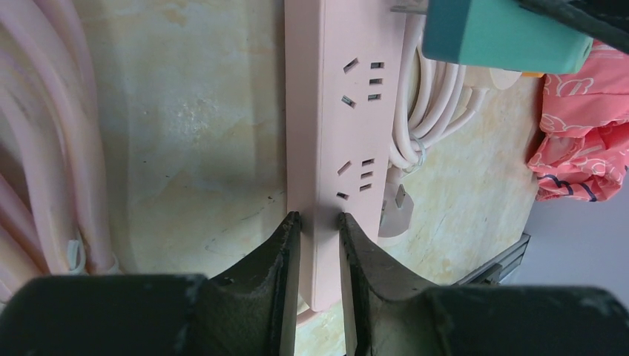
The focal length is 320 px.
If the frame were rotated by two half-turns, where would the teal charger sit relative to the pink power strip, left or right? right
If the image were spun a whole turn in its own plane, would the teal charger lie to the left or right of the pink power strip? right
